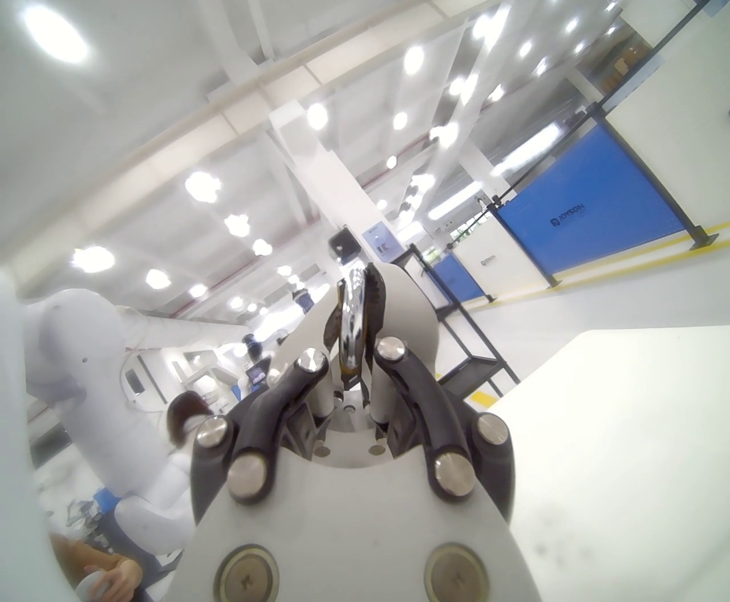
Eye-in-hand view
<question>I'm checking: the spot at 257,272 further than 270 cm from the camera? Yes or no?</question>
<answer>Yes</answer>
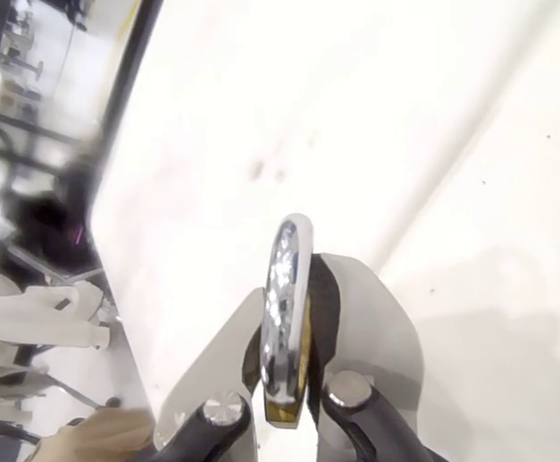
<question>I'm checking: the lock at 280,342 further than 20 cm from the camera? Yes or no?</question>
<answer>No</answer>
